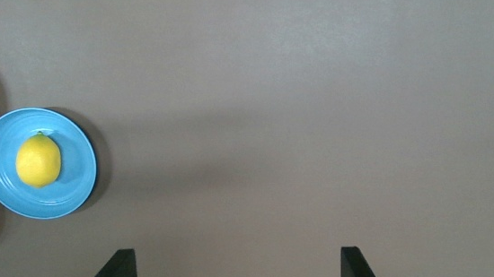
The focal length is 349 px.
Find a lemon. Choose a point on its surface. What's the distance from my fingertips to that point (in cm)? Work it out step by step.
Where the fingertips would meet: at (239, 252), depth ≈ 16.4 cm
Lemon: at (39, 160), depth ≈ 55.1 cm
Forward = object depth − fingertip depth = 55.1 − 16.4 = 38.7 cm
Right of the fingertips ≈ -34.7 cm
Down from the fingertips ≈ -0.4 cm
Total distance = √(forward² + right² + down²) = √(38.7² + (-34.7)² + (-0.4)²) = 52.0 cm
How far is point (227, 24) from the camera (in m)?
0.578
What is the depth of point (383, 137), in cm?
61.2
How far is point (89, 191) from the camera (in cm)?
59.9
